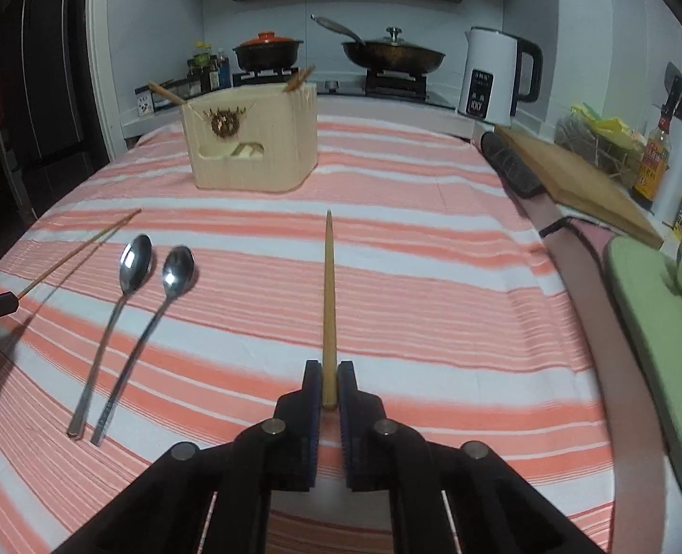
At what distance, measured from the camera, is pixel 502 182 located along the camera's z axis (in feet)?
1.27

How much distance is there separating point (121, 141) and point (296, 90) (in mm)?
801

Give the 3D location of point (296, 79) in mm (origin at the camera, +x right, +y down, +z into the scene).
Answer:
(-44, -213, 260)

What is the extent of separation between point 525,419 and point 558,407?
1.15 inches

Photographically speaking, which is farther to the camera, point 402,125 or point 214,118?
point 402,125

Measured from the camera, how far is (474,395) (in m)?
0.16

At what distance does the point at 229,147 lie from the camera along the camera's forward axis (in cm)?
31.0

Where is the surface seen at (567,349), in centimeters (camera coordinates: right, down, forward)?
(17.9, 5.4, 17.5)

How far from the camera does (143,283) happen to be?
0.22 m

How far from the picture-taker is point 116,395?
0.14 meters

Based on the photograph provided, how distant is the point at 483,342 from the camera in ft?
0.62

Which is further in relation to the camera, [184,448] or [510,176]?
[510,176]

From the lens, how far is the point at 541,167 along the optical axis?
27.7 centimetres

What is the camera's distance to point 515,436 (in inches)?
5.36

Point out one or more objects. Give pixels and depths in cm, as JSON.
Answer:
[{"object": "white kettle", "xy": [485, 85], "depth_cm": 48.7}]

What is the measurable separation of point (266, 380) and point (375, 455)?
115 millimetres

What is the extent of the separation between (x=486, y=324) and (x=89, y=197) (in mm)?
621

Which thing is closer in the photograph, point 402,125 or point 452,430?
point 452,430
